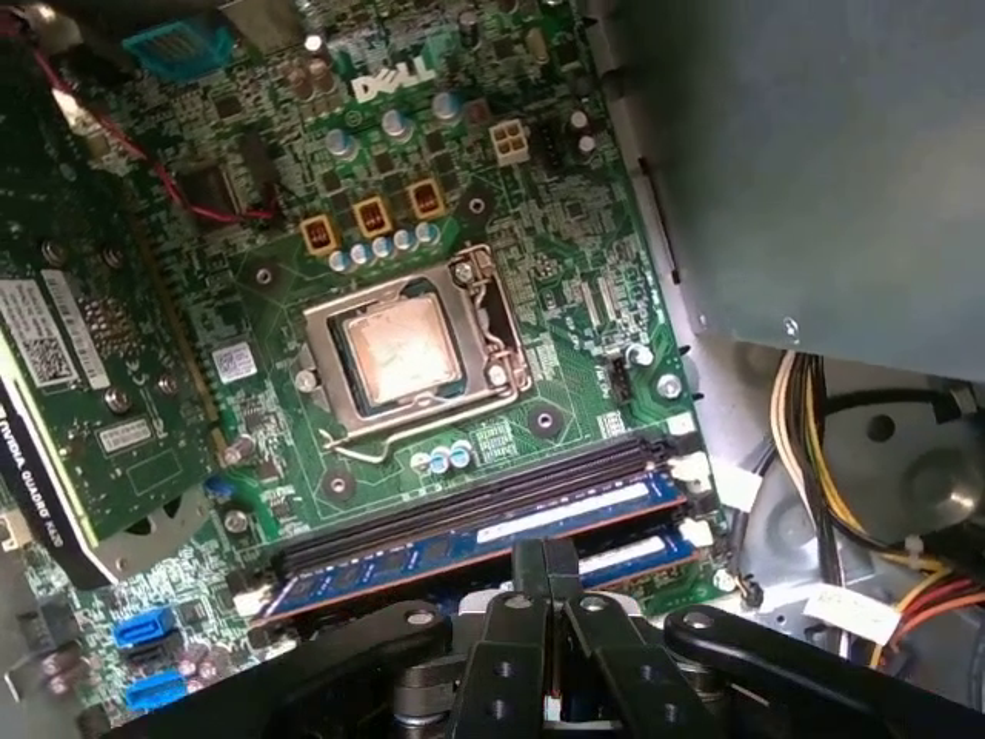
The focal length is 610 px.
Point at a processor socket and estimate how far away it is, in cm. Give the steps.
Position in the image: (411, 354)
Edge pixels: (311, 397), (514, 320)
Size in pixels = sqrt((514 - 311)**2 + (397 - 320)**2) = 217 px
Real size ~ 7.3 cm
Distance = focal length * real size / size in pixels = 610 * 7.3 / 217 = 20.5 cm
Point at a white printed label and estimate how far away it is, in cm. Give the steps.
Position in the image: (28, 319)
Edge pixels: (11, 281), (57, 383)
Size in pixels = sqrt((57 - 11)**2 + (383 - 281)**2) = 112 px
Real size ~ 2.6 cm
Distance = focal length * real size / size in pixels = 610 * 2.6 / 112 = 14.2 cm
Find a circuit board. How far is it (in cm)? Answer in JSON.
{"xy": [394, 177], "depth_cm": 19.8}
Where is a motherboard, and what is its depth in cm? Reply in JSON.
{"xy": [330, 291], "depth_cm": 20.3}
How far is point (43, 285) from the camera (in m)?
0.149
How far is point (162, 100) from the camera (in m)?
0.197
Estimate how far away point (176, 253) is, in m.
0.203
